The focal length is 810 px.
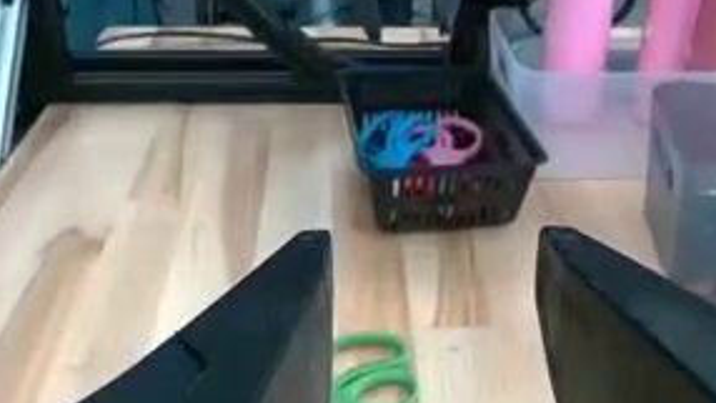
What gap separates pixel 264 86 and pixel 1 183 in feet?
0.706

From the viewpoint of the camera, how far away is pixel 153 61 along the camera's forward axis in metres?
0.700

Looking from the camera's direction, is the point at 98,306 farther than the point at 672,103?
No

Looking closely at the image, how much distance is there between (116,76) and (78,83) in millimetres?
31

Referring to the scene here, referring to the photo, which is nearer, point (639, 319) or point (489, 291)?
point (639, 319)

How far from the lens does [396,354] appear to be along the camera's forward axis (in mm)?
417

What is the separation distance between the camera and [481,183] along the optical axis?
48.5cm

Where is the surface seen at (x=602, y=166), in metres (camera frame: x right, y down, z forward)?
(0.168, -0.024, 0.563)

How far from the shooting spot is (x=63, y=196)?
1.784ft

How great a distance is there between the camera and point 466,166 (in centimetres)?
47.7

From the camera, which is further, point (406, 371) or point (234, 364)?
point (406, 371)

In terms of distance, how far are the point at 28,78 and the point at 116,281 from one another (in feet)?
0.842

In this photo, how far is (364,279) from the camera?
46.9 cm

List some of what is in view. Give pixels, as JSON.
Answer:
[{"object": "black basket", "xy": [441, 166]}]

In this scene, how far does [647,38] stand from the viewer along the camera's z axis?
0.602 meters

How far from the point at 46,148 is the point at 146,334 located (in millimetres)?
235

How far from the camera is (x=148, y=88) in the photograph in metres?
0.671

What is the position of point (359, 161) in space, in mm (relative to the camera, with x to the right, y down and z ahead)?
(1, -24, 477)
